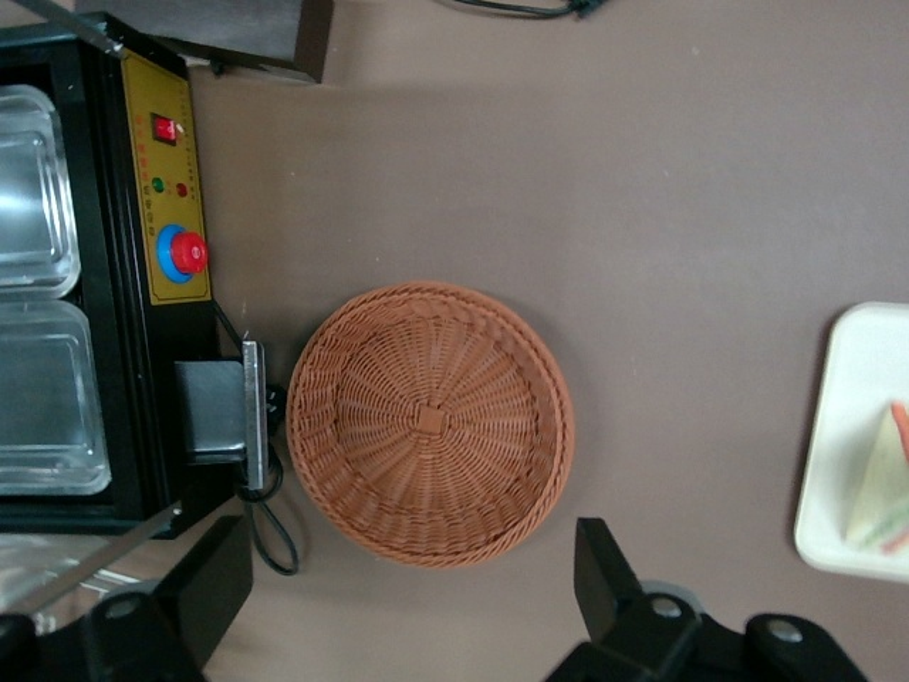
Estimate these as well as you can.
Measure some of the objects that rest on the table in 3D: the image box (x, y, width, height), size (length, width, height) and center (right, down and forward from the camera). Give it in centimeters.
1. brown wicker basket: [287, 281, 287, 286]; [28.3, 28.0, 5.9]; [-2.6, 8.5, 57.1] cm

